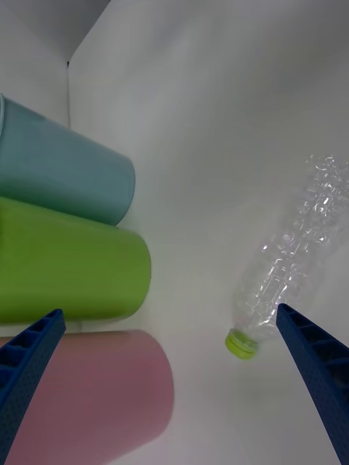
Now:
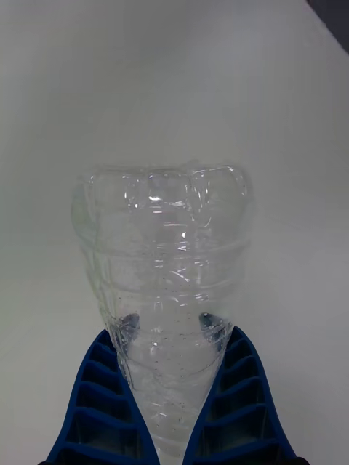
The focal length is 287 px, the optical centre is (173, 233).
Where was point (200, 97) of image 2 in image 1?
[338, 109]
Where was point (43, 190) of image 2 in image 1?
[212, 176]
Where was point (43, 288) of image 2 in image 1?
[210, 240]
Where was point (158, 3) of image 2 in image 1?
[308, 41]
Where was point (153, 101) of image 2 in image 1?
[300, 113]
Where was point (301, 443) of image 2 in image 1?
out of view
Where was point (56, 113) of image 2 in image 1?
[223, 123]
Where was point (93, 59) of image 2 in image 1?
[253, 84]
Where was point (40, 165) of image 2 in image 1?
[210, 159]
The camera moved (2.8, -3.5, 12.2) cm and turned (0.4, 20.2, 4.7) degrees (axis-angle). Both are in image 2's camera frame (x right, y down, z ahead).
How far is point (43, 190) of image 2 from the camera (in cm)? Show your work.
Same point in image 1: (212, 176)
Lens distortion: small
Corrected for the turn = (212, 176) rotated by (-0.4, -20.2, -4.7) degrees = (105, 178)
Shift in x = 105 - 43 = 62 px
Pixels from centre = 105 - 173 = -68 px
Depth = (focal length * move right - pixels from centre * move ahead) / shift = (287 * 2.8 - (-68) * 12.2) / 62 = (803.6 - (-829.6)) / 62 = 1633.2 / 62 = 26.3 cm
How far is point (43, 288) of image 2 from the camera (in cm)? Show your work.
Same point in image 1: (210, 240)
Lens distortion: small
Corrected for the turn = (210, 240) rotated by (-0.4, -20.2, -4.7) degrees = (108, 243)
Shift in x = 108 - 43 = 65 px
Pixels from centre = 108 - 173 = -65 px
Depth = (focal length * move right - pixels from centre * move ahead) / shift = (287 * 2.8 - (-65) * 12.2) / 65 = (803.6 - (-793)) / 65 = 1596.6 / 65 = 24.6 cm
